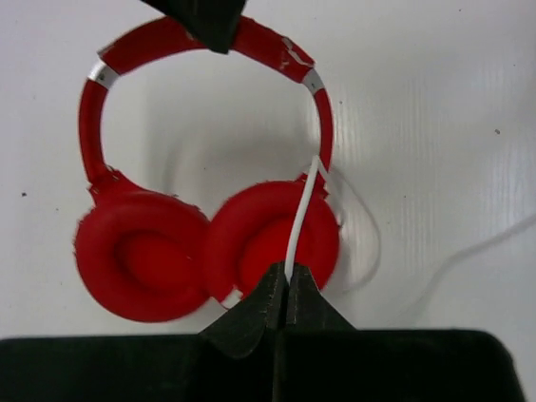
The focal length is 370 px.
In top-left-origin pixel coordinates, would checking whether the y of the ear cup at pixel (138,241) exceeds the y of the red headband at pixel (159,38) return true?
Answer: Yes
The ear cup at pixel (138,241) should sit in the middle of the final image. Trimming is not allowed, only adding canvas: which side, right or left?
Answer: Left
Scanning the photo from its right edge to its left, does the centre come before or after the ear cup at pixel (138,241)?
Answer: Before
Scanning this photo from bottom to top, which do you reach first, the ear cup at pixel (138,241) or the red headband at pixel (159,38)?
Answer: The ear cup
